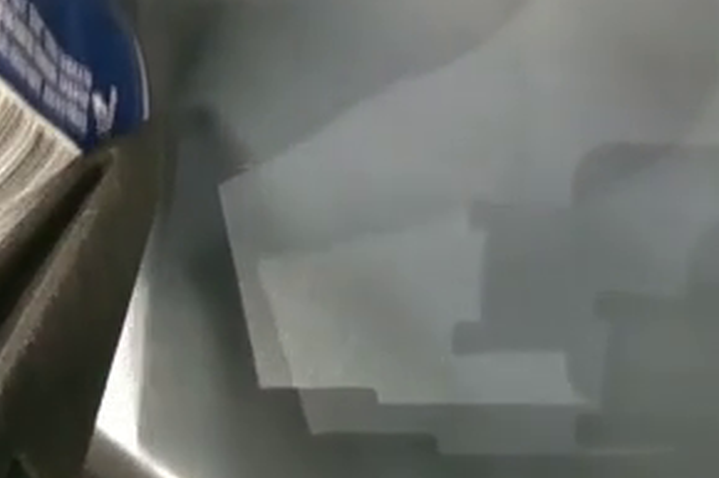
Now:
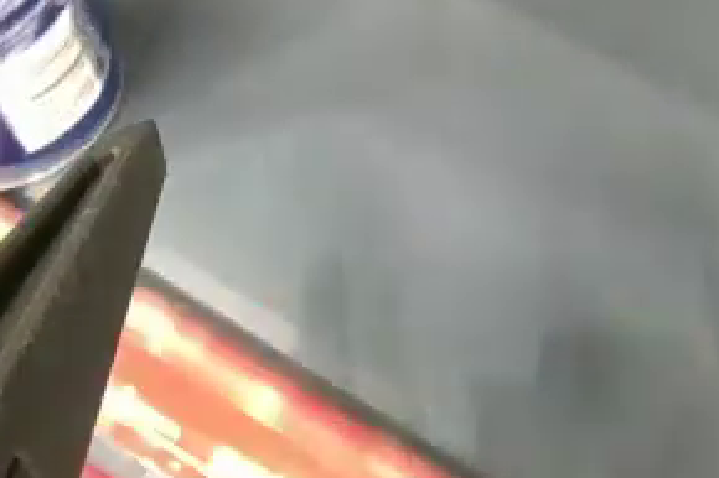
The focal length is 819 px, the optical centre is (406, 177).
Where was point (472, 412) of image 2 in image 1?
out of view
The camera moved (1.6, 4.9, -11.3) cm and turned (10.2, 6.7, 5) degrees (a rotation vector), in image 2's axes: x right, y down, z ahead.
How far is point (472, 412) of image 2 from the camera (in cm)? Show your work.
In image 1: out of view, so can't triangulate
Depth ~ 20.7 cm
